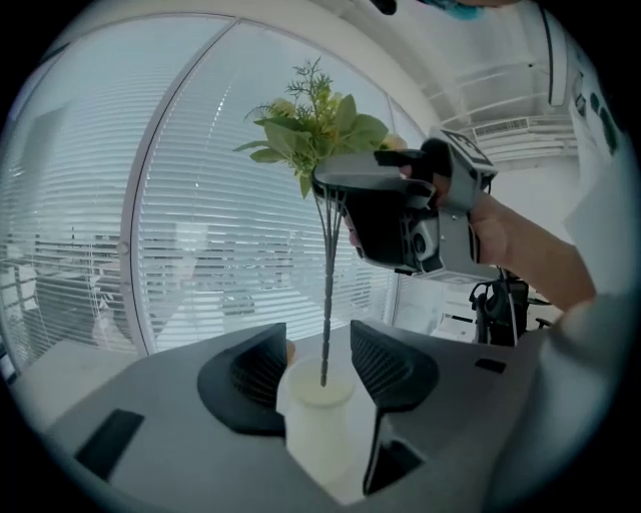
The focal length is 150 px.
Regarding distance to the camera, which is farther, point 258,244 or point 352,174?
point 258,244

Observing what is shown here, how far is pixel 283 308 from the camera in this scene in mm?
484

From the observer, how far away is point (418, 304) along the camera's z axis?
0.999 meters

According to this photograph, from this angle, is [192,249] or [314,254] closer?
[192,249]

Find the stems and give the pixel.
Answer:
(327,290)

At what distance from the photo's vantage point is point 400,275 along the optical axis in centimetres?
84.1

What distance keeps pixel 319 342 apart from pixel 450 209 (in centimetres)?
55.8

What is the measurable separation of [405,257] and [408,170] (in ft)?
0.268

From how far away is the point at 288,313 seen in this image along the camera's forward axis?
1.621 ft

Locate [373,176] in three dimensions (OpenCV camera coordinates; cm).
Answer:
(4.4, -6.3, 11.1)

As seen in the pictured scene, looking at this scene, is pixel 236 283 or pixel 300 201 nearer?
pixel 236 283

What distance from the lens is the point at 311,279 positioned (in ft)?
1.761

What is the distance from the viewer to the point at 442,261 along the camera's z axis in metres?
0.101

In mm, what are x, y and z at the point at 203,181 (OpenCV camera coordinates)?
(-318, -199, 334)

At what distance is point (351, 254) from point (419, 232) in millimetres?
522

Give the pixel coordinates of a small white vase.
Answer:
(317, 427)

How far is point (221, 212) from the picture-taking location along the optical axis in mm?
370

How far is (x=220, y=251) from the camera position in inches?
14.79

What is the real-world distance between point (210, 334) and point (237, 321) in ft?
0.302
